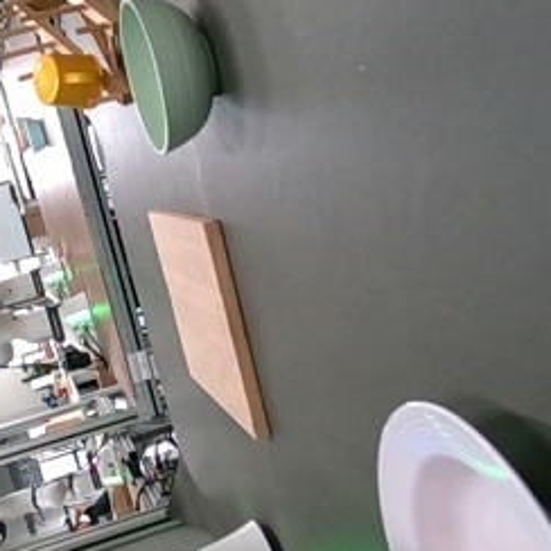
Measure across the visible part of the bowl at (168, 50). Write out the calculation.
True size ≈ 11.3 cm
Edges: (154, 0), (188, 138)
Size in the image = √((188 - 154)² + (138 - 0)²) = 142 px
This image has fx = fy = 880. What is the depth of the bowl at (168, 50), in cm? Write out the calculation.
Distance = focal length × true size / size in the image = 880 × 11.3 / 142 = 70.0 cm
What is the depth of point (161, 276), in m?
1.296
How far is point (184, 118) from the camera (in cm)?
72.3
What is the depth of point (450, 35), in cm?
37.9
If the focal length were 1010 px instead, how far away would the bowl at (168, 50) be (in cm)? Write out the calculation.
Distance = focal length × true size / size in the image = 1010 × 11.3 / 142 = 80.4 cm
